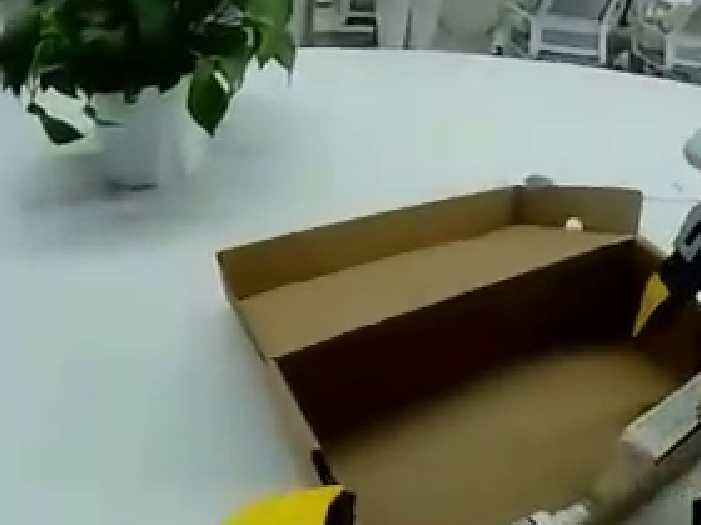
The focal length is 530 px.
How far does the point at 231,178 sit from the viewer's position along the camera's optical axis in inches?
24.22

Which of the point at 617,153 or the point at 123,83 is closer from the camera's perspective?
the point at 123,83

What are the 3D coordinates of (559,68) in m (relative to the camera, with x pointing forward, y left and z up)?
(1.025, -0.434, 0.428)

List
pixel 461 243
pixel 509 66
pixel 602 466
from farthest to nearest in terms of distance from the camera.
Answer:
pixel 509 66 > pixel 461 243 > pixel 602 466

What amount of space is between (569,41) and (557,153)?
2.219 m

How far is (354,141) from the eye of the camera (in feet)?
2.274

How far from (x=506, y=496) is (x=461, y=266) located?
0.169m

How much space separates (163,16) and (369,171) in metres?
0.305

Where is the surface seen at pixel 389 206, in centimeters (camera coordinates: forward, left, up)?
(56.3, -4.1, 6.0)

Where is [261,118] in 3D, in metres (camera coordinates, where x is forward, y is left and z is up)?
(0.756, 0.140, 0.206)

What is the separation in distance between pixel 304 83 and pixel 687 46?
2.765 m

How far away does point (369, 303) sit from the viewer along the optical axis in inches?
13.29

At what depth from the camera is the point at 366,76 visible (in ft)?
2.988

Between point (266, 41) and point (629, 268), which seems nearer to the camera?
point (629, 268)

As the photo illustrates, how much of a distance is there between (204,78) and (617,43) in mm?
3369

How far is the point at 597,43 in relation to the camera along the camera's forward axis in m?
2.472

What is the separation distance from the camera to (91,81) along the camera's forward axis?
1.531 feet

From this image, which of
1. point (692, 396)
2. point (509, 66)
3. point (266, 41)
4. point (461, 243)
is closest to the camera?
point (692, 396)

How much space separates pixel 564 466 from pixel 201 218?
422 mm

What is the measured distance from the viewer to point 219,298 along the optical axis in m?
0.452

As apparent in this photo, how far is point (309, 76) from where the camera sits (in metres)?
0.909

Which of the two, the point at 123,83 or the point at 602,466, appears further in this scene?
the point at 123,83

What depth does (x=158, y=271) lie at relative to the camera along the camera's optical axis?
18.89 inches
